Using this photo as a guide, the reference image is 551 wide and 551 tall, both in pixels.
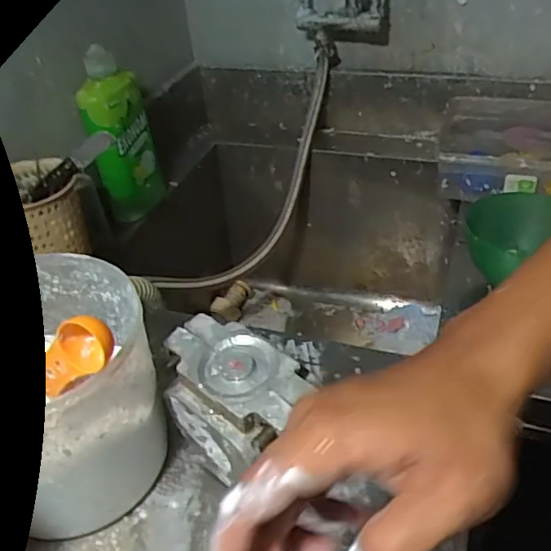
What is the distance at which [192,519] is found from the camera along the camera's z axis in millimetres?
432

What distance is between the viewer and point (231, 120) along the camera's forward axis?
960 mm

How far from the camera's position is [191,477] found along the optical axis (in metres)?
0.461

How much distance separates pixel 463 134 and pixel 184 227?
1.605 feet

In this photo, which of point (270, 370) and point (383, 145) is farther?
point (383, 145)

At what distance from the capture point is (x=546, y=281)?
280 millimetres

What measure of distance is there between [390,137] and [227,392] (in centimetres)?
61.1

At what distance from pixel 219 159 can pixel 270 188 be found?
0.322 feet

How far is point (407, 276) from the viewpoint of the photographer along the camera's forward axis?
966 millimetres

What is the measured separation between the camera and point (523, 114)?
808 millimetres

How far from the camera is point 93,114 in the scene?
653mm

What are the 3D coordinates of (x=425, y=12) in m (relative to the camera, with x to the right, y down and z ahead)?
(0.219, -0.382, 0.826)

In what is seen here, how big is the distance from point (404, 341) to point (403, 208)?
0.726ft

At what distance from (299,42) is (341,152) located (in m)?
0.199

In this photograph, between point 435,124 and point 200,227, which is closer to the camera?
point 435,124

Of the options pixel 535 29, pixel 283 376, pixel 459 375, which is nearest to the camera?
pixel 459 375

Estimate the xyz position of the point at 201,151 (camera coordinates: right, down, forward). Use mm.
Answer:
(-119, -200, 914)

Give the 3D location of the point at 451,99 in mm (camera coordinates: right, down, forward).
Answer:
(258, -258, 830)

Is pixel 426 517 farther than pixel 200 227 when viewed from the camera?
No

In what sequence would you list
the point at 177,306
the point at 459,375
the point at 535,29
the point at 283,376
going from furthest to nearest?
the point at 177,306 → the point at 535,29 → the point at 283,376 → the point at 459,375

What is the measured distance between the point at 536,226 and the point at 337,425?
0.456 meters

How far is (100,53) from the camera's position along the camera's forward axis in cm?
62.8

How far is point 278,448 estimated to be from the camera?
0.237 metres
